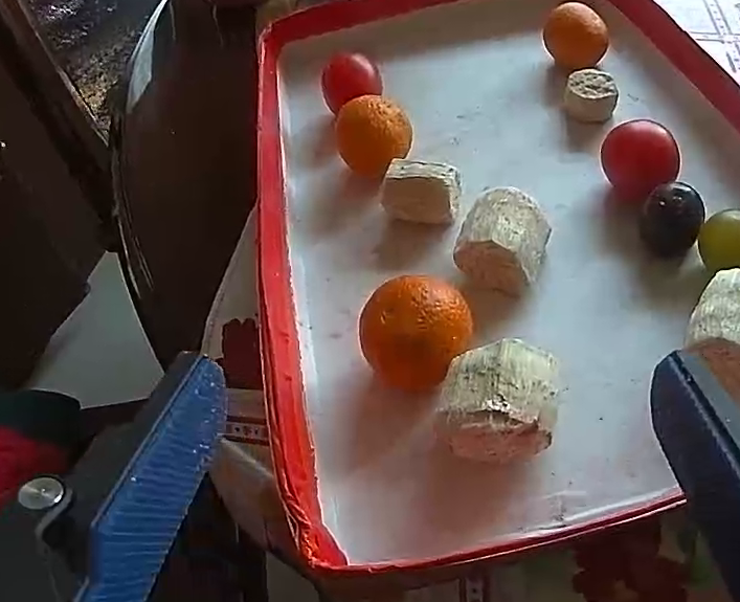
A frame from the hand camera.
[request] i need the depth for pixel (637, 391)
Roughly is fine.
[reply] Its depth is about 8 in.
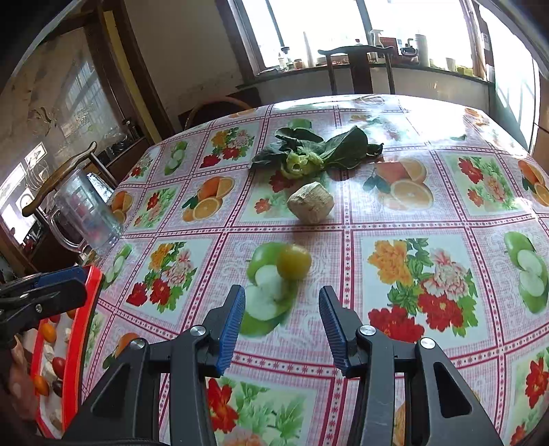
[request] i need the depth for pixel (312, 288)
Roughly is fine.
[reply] Its depth is about 6 in.
